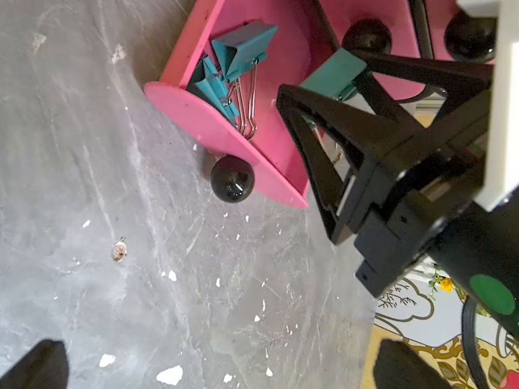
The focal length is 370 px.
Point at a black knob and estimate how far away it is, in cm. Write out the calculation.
Pixel: (233, 178)
Opposite edges: (211, 171), (253, 188)
Apparent span = √((253 - 211)² + (188 - 171)²) = 45 px
Real span ≈ 3.0 cm
Distance from the camera = focal length × real span / apparent span = 370 × 3.0 / 45 = 24.7 cm
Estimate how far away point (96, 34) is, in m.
0.189
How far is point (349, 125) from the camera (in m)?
0.154
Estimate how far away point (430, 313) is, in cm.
70.1
